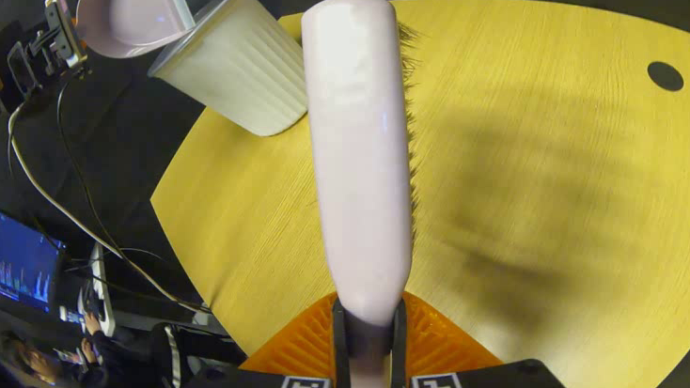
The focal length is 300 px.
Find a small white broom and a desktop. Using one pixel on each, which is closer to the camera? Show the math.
Small white broom: pixel (357, 156), depth ~ 10.0 cm
Desktop: pixel (584, 202), depth ~ 23.9 cm
Compare the depths: 10.0 < 23.9
Answer: small white broom
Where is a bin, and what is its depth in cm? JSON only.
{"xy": [234, 62], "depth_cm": 41.0}
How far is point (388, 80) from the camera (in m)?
0.096
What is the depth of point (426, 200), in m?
0.336
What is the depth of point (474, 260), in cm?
27.7
